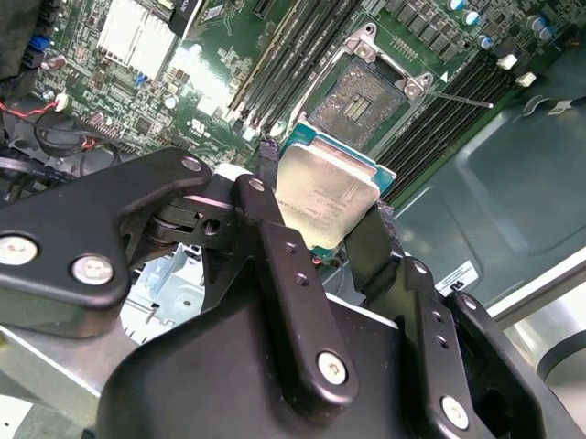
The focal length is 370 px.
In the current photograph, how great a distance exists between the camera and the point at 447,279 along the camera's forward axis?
0.238 metres

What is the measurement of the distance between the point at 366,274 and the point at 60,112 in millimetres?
291

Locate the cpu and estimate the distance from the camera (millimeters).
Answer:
(325,197), 146 millimeters

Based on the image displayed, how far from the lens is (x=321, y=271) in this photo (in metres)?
0.392

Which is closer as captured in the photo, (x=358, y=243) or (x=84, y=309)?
(x=84, y=309)

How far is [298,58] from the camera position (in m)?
0.260

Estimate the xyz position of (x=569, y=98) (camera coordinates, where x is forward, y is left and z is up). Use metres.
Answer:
(0.228, -0.176, 0.076)

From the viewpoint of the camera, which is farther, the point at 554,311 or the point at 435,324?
the point at 554,311

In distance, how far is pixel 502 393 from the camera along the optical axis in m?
0.089

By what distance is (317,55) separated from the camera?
25.9cm

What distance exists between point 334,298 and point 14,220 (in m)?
0.068

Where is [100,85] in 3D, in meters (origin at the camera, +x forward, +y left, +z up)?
(0.280, 0.148, 0.103)

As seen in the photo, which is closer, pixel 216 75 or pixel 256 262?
pixel 256 262

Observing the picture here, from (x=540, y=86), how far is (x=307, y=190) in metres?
0.220

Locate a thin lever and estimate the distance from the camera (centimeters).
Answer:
[458,98], 26.9 centimeters

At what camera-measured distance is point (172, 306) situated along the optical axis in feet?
0.987

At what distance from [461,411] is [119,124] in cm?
31.1

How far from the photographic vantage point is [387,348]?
0.084 metres

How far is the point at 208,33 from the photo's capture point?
25.6cm
